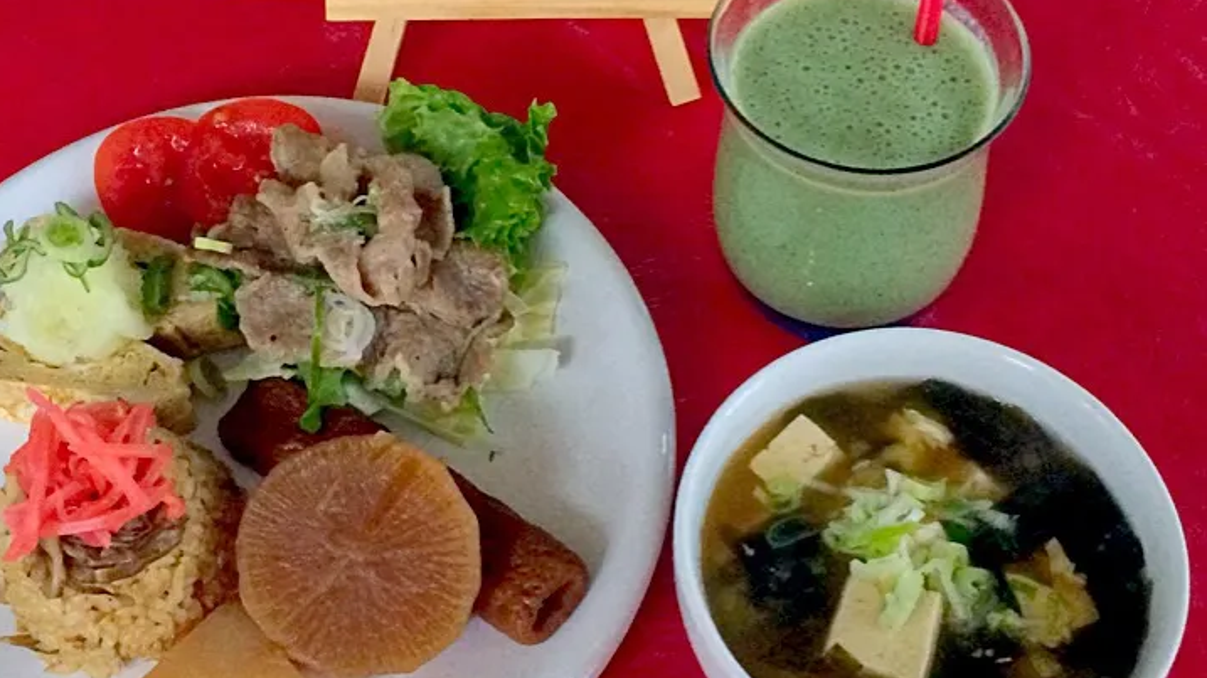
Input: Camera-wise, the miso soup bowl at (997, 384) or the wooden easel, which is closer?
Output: The miso soup bowl
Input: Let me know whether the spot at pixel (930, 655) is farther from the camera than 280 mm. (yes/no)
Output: Yes
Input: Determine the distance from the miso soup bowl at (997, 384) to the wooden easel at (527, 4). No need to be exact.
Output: Roughly 194 mm
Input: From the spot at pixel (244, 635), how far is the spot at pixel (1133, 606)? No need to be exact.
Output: Roughly 226 mm
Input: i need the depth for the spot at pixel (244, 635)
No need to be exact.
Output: Roughly 618 mm
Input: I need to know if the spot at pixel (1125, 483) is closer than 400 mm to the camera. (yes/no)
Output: No
